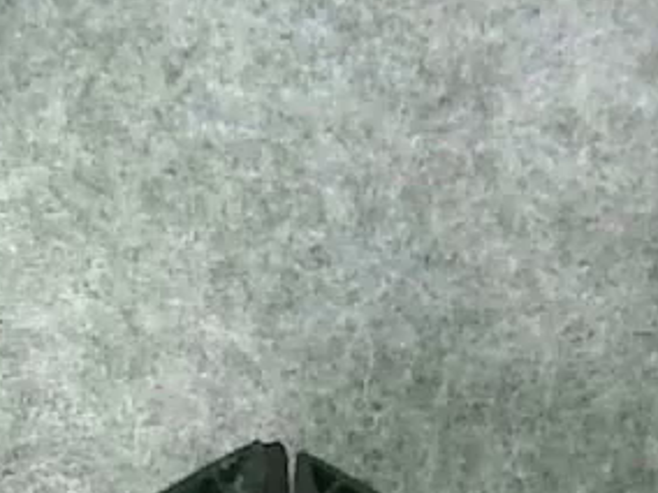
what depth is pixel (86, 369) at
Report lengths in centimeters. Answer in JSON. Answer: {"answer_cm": 14.2}
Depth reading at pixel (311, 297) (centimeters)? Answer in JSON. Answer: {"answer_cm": 13.9}
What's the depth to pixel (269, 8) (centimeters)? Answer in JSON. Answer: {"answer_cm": 14.6}
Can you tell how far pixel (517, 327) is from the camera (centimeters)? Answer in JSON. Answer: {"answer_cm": 13.5}
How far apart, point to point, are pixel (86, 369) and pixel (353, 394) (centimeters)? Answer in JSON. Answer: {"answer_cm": 3.6}
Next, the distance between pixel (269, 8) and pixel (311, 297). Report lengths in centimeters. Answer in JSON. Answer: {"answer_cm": 4.0}
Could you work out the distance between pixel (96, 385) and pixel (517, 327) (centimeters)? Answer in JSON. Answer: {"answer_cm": 5.7}
